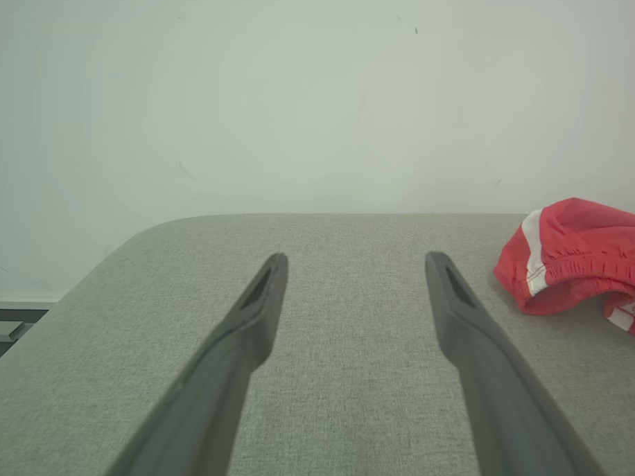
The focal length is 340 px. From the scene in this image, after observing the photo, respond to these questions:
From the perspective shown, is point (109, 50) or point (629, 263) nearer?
point (629, 263)

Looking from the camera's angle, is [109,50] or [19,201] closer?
[109,50]

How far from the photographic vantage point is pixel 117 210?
2.240 feet

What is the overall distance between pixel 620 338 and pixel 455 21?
50.5cm

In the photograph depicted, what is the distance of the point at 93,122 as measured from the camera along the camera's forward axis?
61.8 cm

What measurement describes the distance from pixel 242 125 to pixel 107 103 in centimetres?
22.6

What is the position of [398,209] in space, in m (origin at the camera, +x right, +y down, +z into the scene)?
(0.160, -0.056, 0.648)

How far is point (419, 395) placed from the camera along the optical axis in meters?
0.213

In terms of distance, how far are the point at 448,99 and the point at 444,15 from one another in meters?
0.123

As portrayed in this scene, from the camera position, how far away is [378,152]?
60.5 cm

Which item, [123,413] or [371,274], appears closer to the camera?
[123,413]

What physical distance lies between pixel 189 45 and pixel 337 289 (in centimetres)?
48.3

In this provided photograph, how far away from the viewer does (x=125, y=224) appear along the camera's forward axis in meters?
0.694

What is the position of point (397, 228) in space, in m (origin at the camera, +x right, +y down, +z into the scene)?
(0.103, -0.012, 0.425)

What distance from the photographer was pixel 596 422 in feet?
0.610

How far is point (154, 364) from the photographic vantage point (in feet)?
0.848

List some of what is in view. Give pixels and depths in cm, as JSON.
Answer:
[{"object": "shorts", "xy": [609, 267], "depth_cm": 21.1}]

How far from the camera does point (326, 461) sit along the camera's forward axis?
7.33 inches
